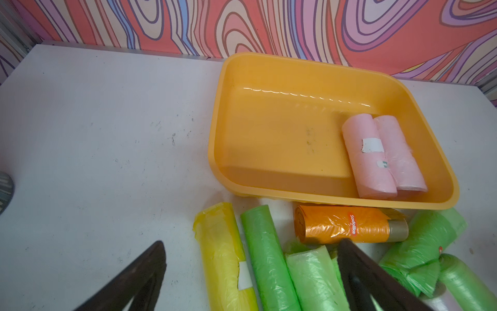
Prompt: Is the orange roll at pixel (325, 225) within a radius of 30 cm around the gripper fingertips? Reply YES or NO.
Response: YES

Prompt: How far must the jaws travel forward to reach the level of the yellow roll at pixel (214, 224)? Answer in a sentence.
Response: I'd say 8.3 cm.

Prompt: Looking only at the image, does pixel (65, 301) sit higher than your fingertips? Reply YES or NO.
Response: NO.

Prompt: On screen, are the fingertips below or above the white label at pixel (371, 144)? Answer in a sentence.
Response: In the photo, the fingertips are below the white label at pixel (371, 144).

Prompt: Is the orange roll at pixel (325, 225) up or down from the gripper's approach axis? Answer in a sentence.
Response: To aim directly at the orange roll at pixel (325, 225), the end effector must shift, in its own frame, down.

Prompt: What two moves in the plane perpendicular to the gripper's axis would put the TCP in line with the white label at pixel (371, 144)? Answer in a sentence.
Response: Shift 20.0 cm to the right and 2.8 cm down.

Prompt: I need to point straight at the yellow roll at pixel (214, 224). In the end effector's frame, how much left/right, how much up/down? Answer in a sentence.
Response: The alignment correction needed for the yellow roll at pixel (214, 224) in the gripper's frame is 4.0 cm to the left and 7.2 cm down.

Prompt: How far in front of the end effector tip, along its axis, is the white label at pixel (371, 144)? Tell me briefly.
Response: 19.6 cm ahead.

